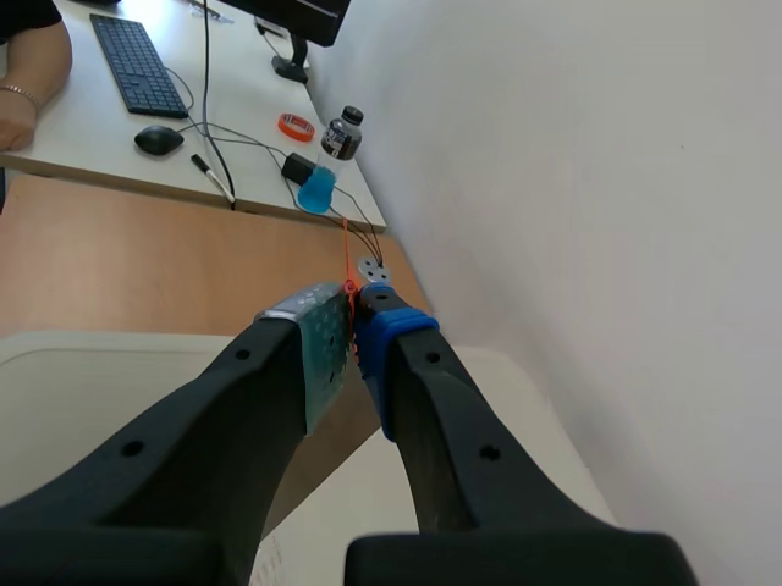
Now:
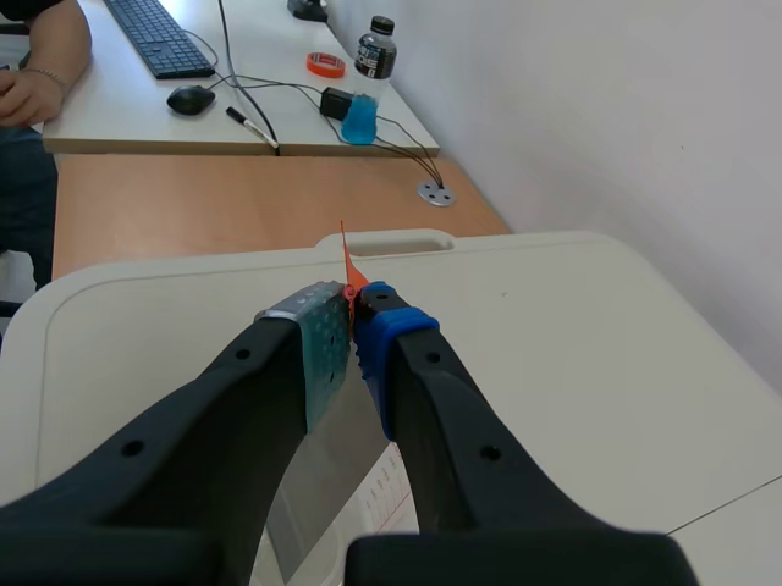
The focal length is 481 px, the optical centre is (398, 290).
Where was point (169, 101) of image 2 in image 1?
[136, 139]
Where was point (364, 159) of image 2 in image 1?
[314, 226]
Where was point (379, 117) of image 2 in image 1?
[336, 188]
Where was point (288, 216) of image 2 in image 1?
[231, 273]
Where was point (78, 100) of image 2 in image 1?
[45, 121]
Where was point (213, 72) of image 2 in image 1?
[186, 116]
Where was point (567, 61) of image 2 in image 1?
[505, 186]
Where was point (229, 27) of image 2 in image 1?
[210, 73]
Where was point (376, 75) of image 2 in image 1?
[339, 156]
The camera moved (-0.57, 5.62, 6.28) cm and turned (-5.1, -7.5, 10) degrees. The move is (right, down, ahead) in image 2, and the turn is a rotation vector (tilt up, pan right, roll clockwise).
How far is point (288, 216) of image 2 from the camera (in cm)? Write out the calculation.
Same point in image 1: (231, 273)
Lens distortion: small
Corrected for the turn = (231, 273) rotated by (5.1, 7.5, -10) degrees = (294, 255)
Parallax in y = 255 − 216 = 39 px
Pixels from centre = 255 − 290 = -35 px
Depth = (focal length × move down − pixels from centre × move ahead) ÷ parallax = (481 × 5.62 − (-35) × 6.28) ÷ 39 = (2703.22 − (-219.8)) ÷ 39 = 2923.02 ÷ 39 = 74.9 cm
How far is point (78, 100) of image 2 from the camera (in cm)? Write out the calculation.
Same point in image 1: (45, 121)
Lens distortion: too large to triangulate
Estimated depth ≈ 78.2 cm
